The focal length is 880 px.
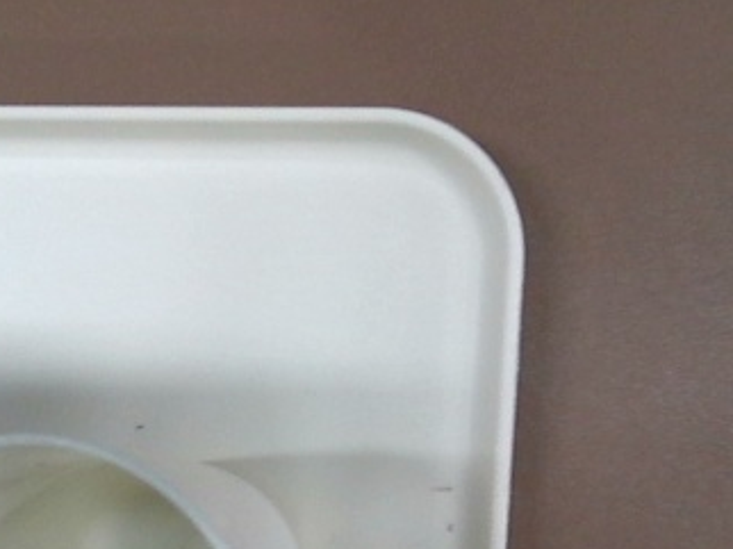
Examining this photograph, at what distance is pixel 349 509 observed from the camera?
0.202m

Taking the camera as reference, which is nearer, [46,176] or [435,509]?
[435,509]

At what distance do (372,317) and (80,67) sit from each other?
0.331ft

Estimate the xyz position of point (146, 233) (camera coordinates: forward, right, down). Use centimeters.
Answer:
(21.6, -5.4, -1.0)

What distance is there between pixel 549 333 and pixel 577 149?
0.044m

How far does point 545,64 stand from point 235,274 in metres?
0.088

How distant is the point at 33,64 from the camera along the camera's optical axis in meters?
0.231

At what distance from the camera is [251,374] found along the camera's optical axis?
20.8 centimetres

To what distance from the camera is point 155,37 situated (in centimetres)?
22.8

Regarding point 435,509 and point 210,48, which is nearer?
point 435,509

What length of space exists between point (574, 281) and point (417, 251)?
0.037m

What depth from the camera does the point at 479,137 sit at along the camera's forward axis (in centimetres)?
21.6

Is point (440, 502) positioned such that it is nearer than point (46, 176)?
Yes

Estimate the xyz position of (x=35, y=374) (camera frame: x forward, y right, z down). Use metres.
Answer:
(0.215, -0.083, 0.025)

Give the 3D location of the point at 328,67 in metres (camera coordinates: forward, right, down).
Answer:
(0.222, -0.010, -0.050)

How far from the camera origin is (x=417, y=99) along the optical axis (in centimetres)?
21.8

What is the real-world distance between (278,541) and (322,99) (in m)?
0.107

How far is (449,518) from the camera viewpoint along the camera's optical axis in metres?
0.199

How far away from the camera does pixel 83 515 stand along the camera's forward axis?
20.2 centimetres

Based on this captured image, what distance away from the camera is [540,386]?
206 millimetres

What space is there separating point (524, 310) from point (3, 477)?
12.1cm
